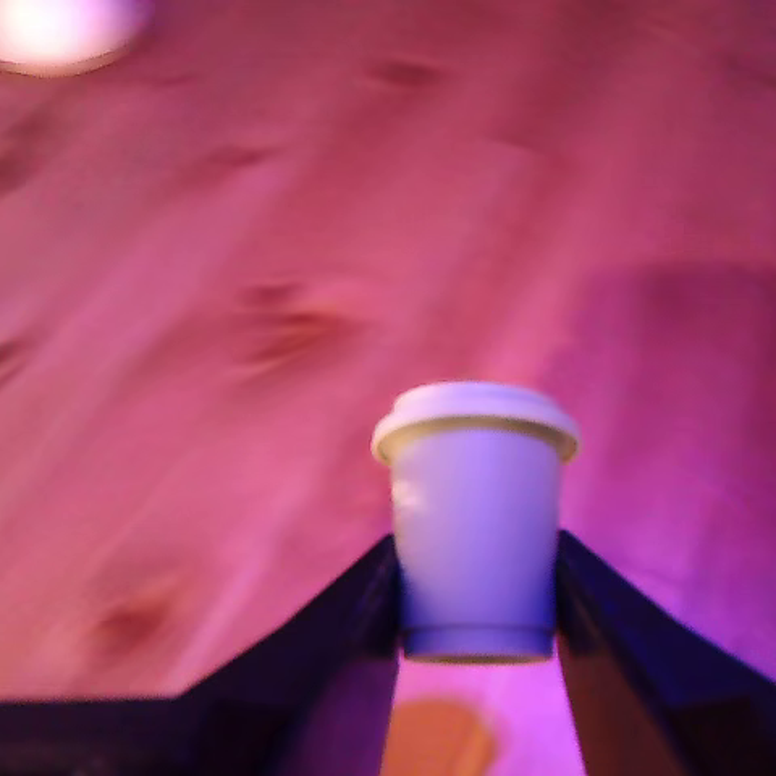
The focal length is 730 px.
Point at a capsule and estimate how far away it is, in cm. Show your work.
Pixel: (477, 519)
Edges: (393, 522), (558, 522)
Size in pixels = 558 - 393 = 165 px
True size ≈ 2.8 cm
Distance from the camera = focal length × true size / size in pixels = 730 × 2.8 / 165 = 12.4 cm
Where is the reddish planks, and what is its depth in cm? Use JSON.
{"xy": [165, 277], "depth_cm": 34.8}
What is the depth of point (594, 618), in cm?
9.8
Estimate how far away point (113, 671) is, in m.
0.239
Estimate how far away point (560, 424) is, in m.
0.121
